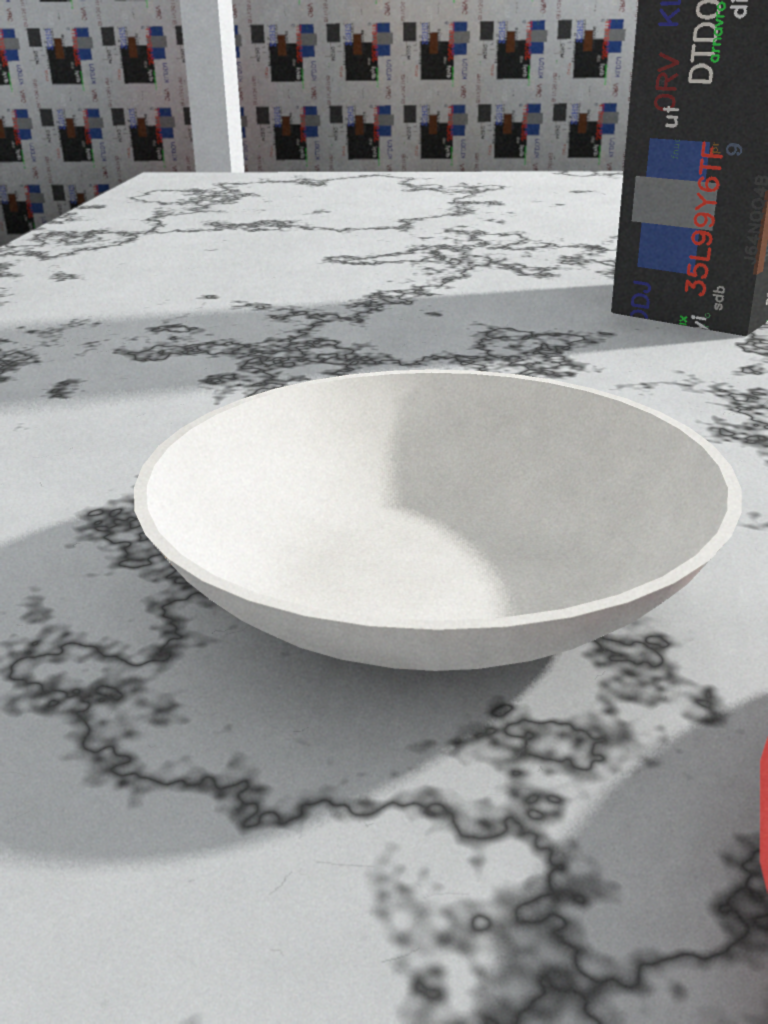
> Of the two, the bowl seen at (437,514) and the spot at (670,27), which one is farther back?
the spot at (670,27)
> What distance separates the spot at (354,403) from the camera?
30.9cm
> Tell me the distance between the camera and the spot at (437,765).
20.3cm
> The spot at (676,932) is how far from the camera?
16.6cm
